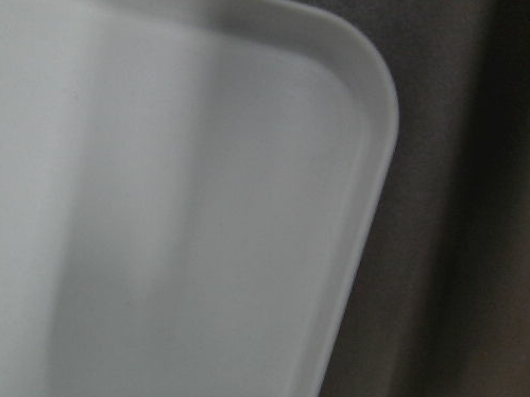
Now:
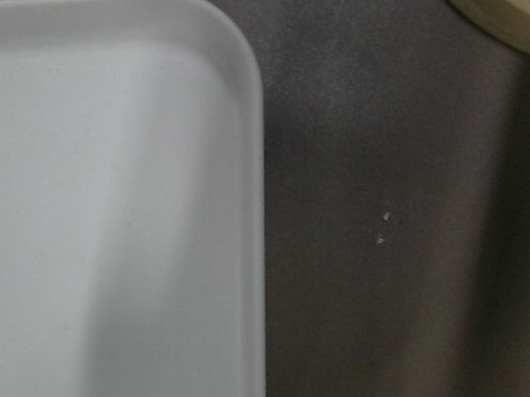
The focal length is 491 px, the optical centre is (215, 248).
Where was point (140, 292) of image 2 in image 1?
[81, 235]
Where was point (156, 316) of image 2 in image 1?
[99, 261]
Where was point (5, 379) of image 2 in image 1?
out of view
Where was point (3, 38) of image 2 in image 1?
out of view
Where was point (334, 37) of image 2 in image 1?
out of view
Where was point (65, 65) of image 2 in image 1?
out of view
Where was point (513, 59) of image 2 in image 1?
out of view
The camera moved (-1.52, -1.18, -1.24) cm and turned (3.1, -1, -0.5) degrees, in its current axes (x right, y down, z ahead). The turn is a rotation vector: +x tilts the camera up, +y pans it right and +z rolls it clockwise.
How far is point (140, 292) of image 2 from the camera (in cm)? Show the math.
Same point in image 1: (81, 235)
Lens distortion: small
With the camera's turn undone = (81, 235) rotated by (-3.1, 1, 0.5) degrees = (90, 260)
Disparity in x = 90 - 140 = -50 px
Pixels from centre = 90 - 215 = -125 px
Depth = (focal length × move right - pixels from centre × move ahead) / disparity = (491 × (-1.52) - (-125) × (-1.24)) / (-50) = (-746.32 - 155) / (-50) = -901.32 / (-50) = 18.0 cm
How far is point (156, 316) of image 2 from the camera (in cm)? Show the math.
Same point in image 1: (99, 261)
Lens distortion: small
With the camera's turn undone = (99, 261) rotated by (-3.1, 1, 0.5) degrees = (107, 287)
Disparity in x = 107 - 156 = -49 px
Pixels from centre = 107 - 215 = -108 px
Depth = (focal length × move right - pixels from centre × move ahead) / disparity = (491 × (-1.52) - (-108) × (-1.24)) / (-49) = (-746.32 - 133.92) / (-49) = -880.24 / (-49) = 18.0 cm
